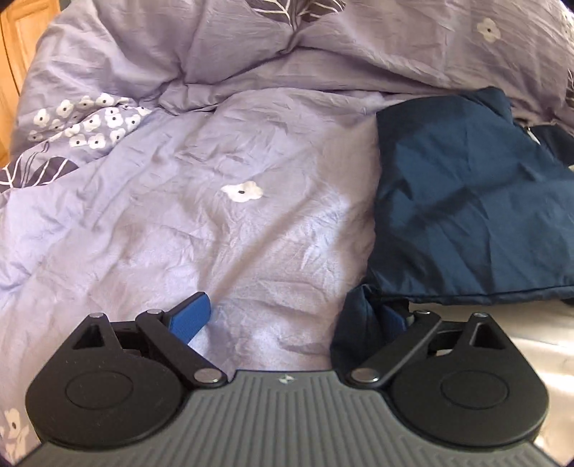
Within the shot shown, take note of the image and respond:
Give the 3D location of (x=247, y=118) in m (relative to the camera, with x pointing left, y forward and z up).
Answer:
(0.045, 0.278, 0.128)

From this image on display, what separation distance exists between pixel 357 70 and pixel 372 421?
0.342 metres

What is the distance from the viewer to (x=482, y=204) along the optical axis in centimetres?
15.3

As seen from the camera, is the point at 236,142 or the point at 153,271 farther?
the point at 236,142

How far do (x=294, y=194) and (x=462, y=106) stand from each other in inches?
7.85

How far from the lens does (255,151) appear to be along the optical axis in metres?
0.256

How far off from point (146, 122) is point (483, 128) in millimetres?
386

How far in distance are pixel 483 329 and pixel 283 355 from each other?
0.090 meters

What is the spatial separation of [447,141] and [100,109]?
380 millimetres

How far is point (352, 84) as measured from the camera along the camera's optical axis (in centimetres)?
28.7

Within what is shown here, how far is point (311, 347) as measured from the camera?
0.122 m

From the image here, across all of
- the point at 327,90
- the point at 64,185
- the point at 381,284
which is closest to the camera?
the point at 381,284

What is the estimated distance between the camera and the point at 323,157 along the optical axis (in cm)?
24.3

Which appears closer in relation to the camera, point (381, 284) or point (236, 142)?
point (381, 284)

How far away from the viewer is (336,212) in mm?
193

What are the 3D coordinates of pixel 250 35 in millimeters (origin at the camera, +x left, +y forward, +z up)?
(45, 258, 239)

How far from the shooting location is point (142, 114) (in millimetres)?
283

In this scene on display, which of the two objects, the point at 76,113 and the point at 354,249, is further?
the point at 76,113

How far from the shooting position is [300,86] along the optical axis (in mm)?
291

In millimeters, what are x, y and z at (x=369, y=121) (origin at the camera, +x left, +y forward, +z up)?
(-91, 271, 125)

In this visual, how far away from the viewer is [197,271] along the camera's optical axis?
0.545 ft

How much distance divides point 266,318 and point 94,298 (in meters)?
0.118

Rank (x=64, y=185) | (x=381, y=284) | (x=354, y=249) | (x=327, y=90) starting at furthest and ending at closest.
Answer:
(x=327, y=90) → (x=64, y=185) → (x=354, y=249) → (x=381, y=284)
